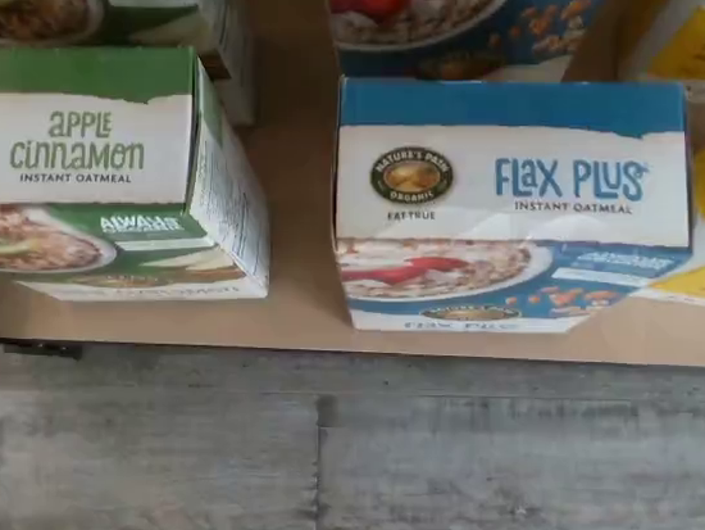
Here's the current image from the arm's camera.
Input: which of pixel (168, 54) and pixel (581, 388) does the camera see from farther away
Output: Pixel (581, 388)
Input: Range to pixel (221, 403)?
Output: 54 cm
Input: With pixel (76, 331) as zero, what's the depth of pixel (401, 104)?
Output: -20 cm
